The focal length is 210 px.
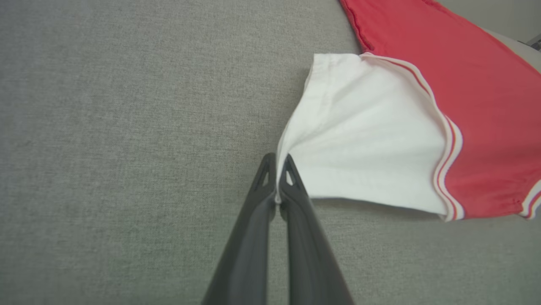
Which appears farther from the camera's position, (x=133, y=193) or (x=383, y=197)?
(x=383, y=197)

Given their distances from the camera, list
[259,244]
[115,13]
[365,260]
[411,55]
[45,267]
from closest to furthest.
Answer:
[259,244], [45,267], [365,260], [115,13], [411,55]

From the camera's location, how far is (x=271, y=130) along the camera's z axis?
0.158 meters

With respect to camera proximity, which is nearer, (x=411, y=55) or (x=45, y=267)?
(x=45, y=267)

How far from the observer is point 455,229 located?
0.542 feet

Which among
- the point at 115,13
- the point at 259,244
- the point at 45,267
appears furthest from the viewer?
the point at 115,13

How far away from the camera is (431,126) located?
7.25 inches

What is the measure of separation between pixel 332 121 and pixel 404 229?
10.0 centimetres

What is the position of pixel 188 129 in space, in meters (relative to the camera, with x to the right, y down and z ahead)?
(-0.057, -0.011, 0.145)

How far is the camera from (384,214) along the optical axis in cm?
15.6

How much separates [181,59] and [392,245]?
21.7 cm

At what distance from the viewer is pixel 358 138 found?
0.162 m

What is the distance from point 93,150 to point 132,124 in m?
0.027

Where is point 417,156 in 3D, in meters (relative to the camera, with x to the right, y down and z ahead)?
(0.125, 0.009, 0.171)

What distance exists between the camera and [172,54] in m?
0.165

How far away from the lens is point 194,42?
0.175 m

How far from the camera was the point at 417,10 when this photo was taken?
28.4cm

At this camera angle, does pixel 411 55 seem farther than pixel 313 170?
Yes

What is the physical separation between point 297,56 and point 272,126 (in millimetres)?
80

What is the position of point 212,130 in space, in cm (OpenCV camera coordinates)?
(-4.1, -1.1, 14.9)

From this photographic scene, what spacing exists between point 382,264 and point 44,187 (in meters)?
0.224

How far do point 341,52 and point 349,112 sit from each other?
78 mm

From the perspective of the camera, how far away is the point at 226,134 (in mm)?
150
